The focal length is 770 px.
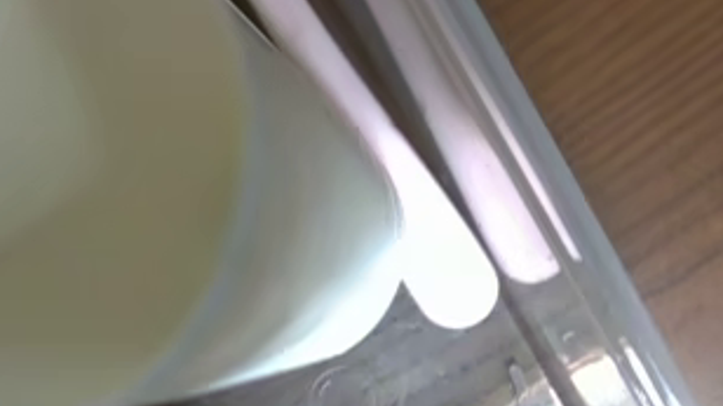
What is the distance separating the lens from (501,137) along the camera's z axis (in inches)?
8.00

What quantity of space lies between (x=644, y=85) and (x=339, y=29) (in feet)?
0.267

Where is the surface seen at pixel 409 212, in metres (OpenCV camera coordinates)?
(0.013, 0.003, 0.202)

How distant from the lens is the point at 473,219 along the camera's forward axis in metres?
0.206

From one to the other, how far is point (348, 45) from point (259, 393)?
0.320 ft

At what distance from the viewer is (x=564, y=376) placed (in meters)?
0.209

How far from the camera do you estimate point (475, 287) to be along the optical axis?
8.08 inches

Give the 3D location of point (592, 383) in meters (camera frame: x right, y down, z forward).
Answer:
(0.064, 0.050, 0.209)

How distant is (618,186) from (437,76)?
5.7 cm

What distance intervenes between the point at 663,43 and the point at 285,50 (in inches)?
3.86

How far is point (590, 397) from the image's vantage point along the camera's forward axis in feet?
0.688

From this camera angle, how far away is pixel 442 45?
0.201 m

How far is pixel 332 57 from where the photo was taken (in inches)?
7.81

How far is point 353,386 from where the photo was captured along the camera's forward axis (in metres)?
0.210
